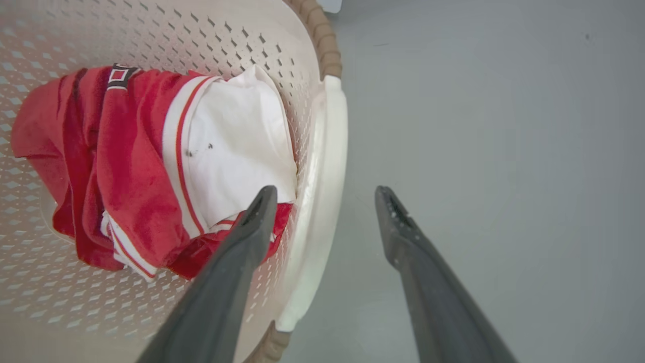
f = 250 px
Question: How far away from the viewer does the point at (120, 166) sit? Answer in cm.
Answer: Somewhere near 20.3 centimetres.

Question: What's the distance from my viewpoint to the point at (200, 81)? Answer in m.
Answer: The camera is 0.236 metres from the point at (200, 81).

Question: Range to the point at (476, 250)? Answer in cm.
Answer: Its depth is about 30.3 centimetres.

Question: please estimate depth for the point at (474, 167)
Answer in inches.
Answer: Maybe 12.7 inches.

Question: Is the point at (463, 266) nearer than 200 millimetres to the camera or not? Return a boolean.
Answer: False

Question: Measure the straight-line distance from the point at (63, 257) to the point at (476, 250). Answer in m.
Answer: roughly 0.450 metres

